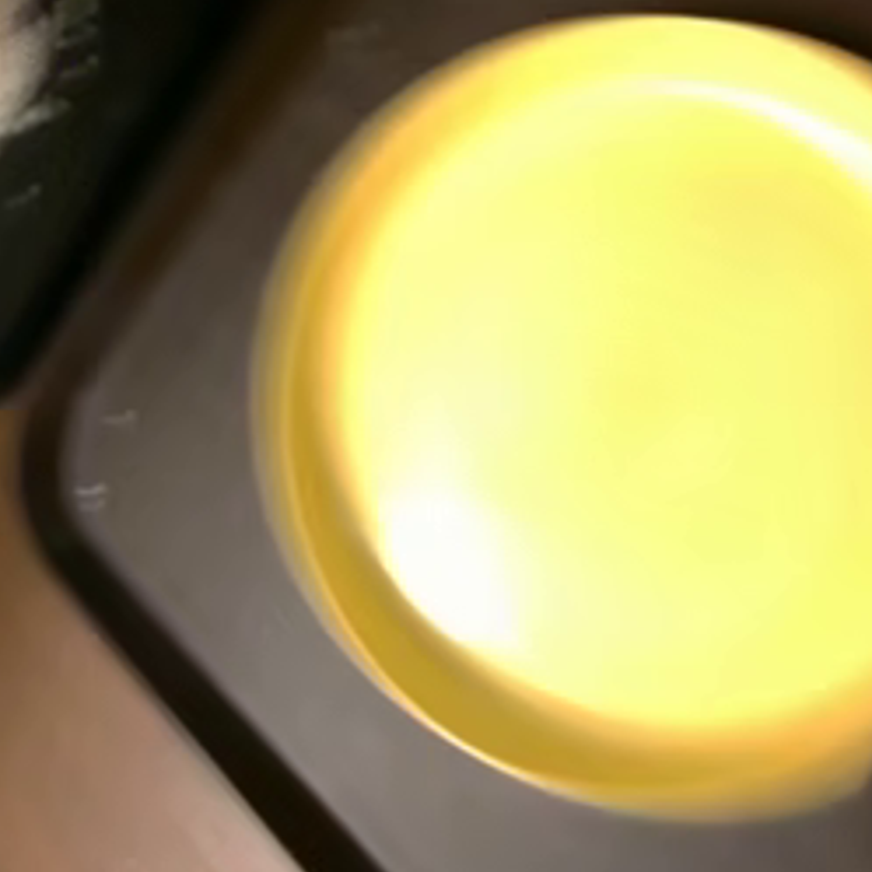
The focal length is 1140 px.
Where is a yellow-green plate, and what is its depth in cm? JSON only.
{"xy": [677, 369], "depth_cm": 28.0}
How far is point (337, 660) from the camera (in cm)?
32.5
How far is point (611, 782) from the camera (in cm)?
28.2
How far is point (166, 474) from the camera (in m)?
0.354
